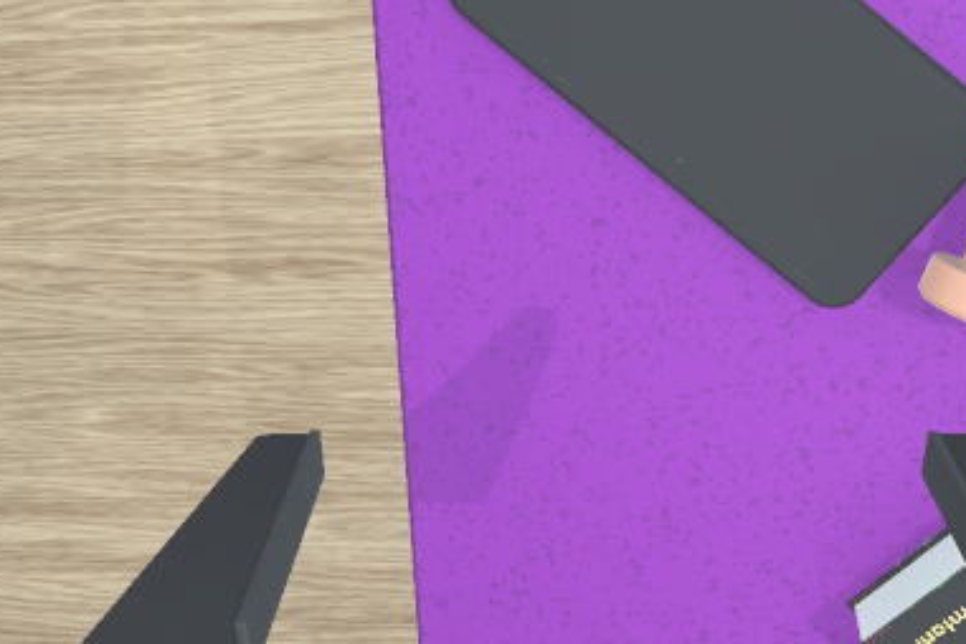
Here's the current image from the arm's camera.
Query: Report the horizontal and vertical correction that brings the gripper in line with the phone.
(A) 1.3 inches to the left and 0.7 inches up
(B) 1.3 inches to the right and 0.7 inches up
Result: (B) 1.3 inches to the right and 0.7 inches up
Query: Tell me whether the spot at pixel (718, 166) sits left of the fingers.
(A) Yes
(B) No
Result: (B) No
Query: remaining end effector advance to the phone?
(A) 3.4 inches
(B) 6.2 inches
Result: (B) 6.2 inches
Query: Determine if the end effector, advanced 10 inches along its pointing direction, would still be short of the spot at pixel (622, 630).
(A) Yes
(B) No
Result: (B) No
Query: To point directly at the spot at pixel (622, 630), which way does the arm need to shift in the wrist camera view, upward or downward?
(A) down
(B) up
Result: (A) down
